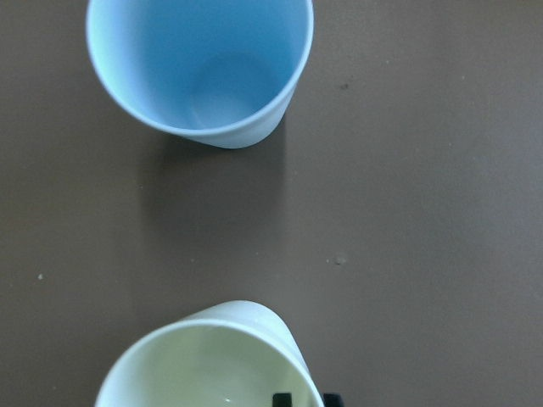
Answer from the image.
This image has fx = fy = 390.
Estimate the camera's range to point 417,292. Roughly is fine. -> ~0.20 meters
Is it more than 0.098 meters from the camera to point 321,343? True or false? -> true
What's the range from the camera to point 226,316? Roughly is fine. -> ~0.20 meters
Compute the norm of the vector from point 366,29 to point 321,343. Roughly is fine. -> ~0.17 meters
